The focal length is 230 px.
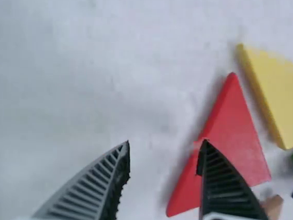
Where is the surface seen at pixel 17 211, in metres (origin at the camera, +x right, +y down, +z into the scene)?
(-0.081, 0.064, 0.146)

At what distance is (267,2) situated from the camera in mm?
139

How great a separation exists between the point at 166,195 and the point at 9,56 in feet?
0.414

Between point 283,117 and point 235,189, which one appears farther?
point 283,117

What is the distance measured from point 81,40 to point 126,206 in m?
0.105

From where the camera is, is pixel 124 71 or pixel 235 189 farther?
pixel 124 71

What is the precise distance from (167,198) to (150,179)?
1.7 cm

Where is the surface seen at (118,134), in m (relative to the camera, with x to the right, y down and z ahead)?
(-0.017, 0.015, 0.143)

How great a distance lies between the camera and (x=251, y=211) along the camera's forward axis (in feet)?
0.263

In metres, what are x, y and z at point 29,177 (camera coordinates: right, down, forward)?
(-0.072, 0.041, 0.143)

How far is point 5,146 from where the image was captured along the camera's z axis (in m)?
0.140

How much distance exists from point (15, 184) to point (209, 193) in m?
0.118

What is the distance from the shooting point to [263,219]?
0.077 meters

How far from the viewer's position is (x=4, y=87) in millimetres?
137

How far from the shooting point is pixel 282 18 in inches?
5.54

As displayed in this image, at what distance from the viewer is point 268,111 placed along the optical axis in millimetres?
139

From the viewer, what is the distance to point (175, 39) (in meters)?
0.138

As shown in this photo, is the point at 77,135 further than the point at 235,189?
Yes

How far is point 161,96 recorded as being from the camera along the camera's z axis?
14.1cm

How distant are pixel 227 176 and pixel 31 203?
0.391ft

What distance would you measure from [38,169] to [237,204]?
0.376ft
